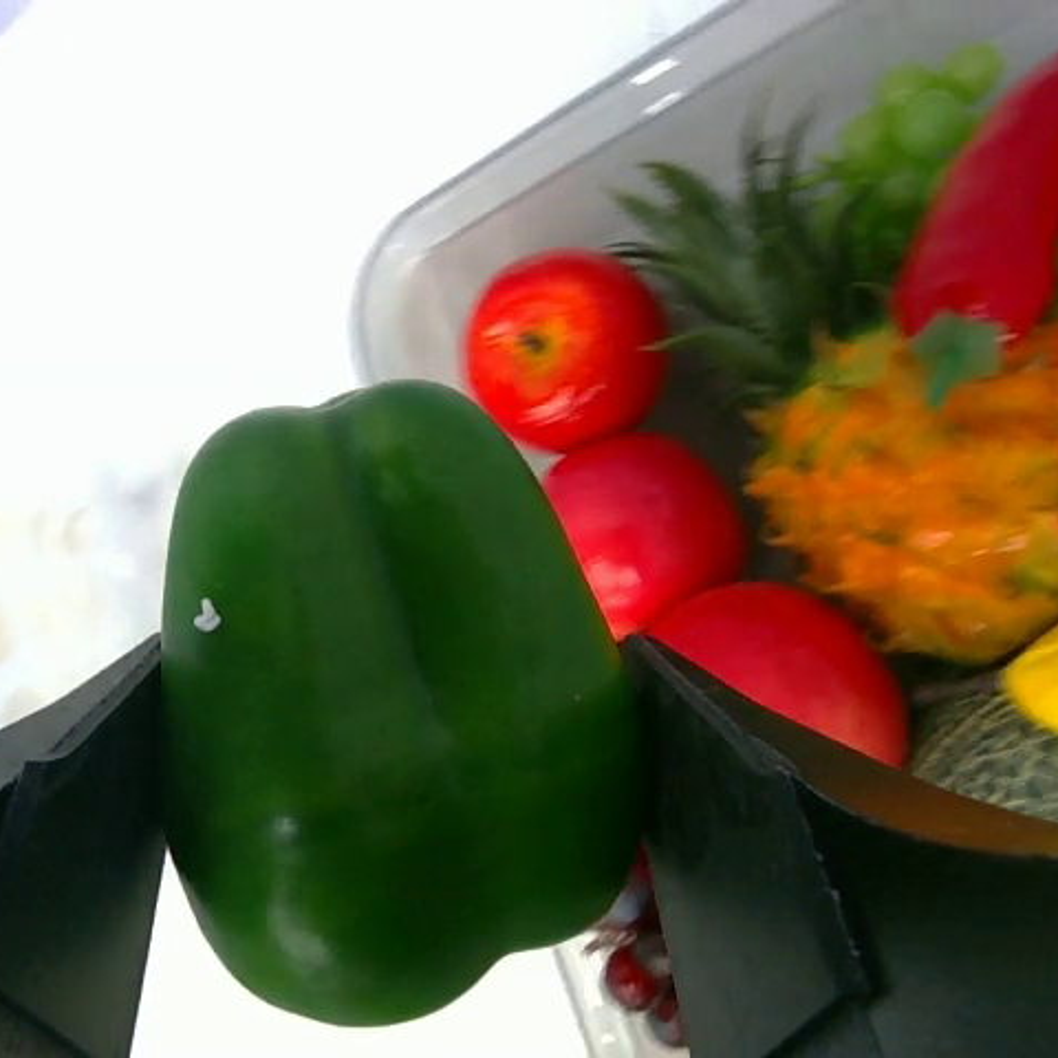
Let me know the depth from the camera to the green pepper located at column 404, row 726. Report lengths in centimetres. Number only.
10.6

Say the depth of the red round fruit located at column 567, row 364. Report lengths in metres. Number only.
0.303

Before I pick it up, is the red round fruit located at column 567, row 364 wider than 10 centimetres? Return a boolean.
false

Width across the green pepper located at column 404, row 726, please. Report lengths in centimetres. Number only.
6.4

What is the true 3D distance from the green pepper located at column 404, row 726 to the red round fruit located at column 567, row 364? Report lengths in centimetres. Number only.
22.1

